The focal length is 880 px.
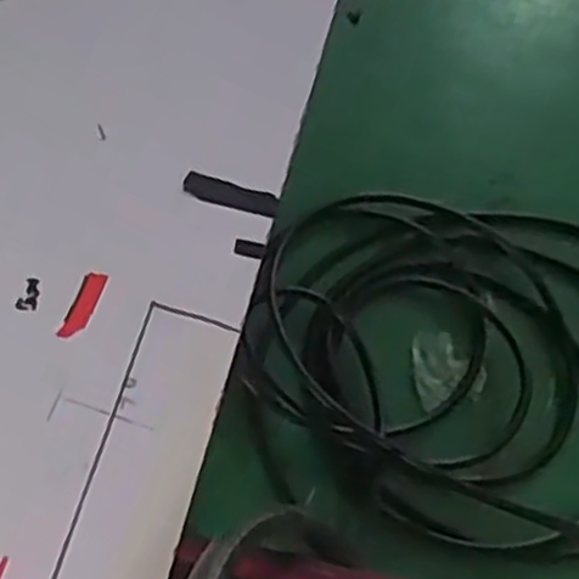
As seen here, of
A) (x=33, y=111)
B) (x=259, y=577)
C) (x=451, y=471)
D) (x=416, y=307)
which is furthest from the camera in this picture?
(x=416, y=307)

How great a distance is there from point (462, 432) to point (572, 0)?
1.010 meters

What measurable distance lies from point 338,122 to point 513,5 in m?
0.381

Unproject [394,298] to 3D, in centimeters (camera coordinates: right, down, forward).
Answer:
(14.4, 1.3, 128.6)

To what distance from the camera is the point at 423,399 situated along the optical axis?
3.947 ft

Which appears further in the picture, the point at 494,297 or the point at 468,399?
the point at 494,297

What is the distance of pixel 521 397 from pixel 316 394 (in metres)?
0.291

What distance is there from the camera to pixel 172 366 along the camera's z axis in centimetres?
40.6

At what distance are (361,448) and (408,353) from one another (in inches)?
7.05

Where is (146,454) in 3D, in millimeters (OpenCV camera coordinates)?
(-64, 73, 385)

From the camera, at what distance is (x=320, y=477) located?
3.691 ft

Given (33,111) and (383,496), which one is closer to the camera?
(33,111)

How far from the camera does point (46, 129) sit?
52.8 cm

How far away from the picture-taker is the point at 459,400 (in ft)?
3.972

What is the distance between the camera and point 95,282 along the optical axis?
1.376 feet

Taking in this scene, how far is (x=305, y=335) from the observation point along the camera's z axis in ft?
3.917

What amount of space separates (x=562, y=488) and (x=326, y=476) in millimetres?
286

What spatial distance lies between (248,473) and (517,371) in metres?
0.403

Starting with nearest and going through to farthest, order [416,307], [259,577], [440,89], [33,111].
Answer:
[259,577] < [33,111] < [416,307] < [440,89]

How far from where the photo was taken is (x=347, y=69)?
1.730 meters

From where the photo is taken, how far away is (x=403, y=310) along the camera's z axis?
1275 millimetres

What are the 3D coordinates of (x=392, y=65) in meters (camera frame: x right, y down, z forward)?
(0.191, -0.434, 1.747)

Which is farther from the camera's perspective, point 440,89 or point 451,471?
point 440,89
